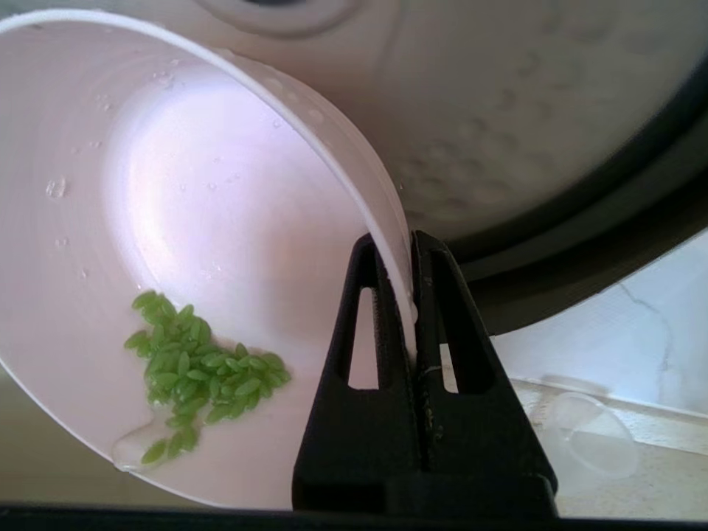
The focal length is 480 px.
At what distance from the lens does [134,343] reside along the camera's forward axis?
0.673 feet

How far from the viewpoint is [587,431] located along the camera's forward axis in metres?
0.456

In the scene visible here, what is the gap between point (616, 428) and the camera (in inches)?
18.11

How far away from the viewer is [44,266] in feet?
0.614

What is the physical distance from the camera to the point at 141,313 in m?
0.211
